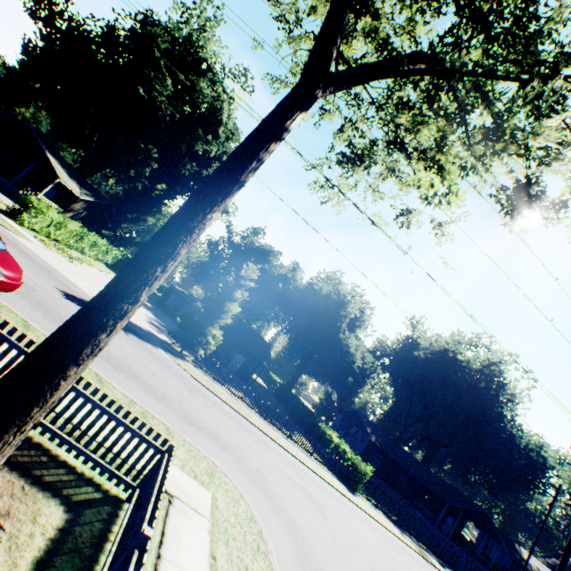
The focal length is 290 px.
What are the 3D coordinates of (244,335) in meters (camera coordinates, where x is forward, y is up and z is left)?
(36.09, -6.26, 5.13)

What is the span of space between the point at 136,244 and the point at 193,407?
38974 millimetres

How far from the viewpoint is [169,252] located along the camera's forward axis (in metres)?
4.23

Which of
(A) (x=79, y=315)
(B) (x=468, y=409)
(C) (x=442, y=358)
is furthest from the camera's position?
(C) (x=442, y=358)

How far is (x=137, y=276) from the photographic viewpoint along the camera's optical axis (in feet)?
13.3

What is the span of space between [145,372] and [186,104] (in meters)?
37.8

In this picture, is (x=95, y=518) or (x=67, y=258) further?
(x=67, y=258)

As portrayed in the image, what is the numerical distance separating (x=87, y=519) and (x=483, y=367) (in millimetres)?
68907

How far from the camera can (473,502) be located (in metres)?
37.5

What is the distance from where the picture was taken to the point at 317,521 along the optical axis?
12.0 metres

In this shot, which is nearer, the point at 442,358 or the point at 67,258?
the point at 67,258

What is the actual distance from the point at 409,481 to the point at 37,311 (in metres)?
47.7

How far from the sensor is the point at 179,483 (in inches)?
286

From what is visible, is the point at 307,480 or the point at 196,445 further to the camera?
the point at 307,480

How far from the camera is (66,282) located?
53.2 ft

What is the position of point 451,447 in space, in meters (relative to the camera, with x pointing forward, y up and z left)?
(54.50, -30.91, -31.59)

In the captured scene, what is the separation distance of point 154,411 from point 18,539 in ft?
21.2

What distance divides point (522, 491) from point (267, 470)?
62.1 meters

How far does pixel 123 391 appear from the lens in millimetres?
9438

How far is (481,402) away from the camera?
53031mm

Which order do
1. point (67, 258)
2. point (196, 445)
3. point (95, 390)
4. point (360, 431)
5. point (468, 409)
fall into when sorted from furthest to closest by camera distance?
point (468, 409) > point (360, 431) > point (67, 258) > point (196, 445) > point (95, 390)

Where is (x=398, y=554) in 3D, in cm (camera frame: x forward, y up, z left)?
(1684, -1587, -666)

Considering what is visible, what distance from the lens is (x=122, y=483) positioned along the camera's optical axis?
5.71 m
